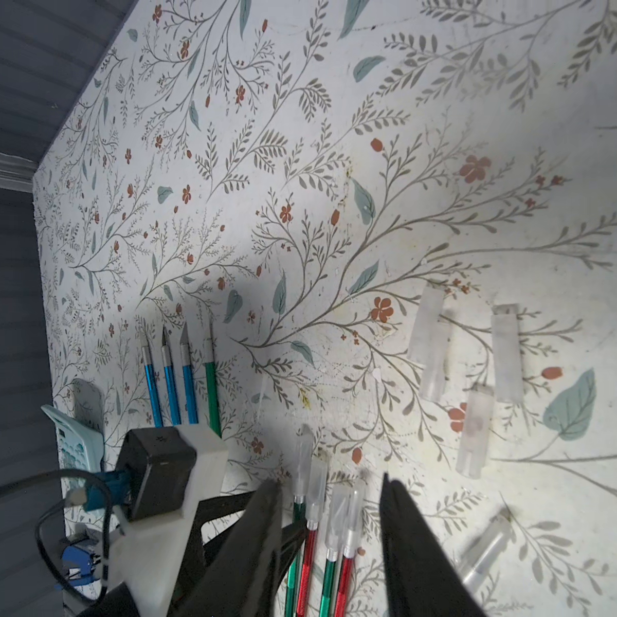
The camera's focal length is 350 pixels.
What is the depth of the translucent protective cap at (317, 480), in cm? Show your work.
True size ≈ 4.5 cm
Opposite edges: (312, 521), (320, 458)
Apparent size = sqrt((320 - 312)^2 + (521 - 458)^2) = 64 px
Depth = focal length * true size / apparent size = 350 * 4.5 / 64 = 24.6 cm
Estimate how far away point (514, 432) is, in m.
0.174
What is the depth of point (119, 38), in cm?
42.7
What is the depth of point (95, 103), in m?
0.475
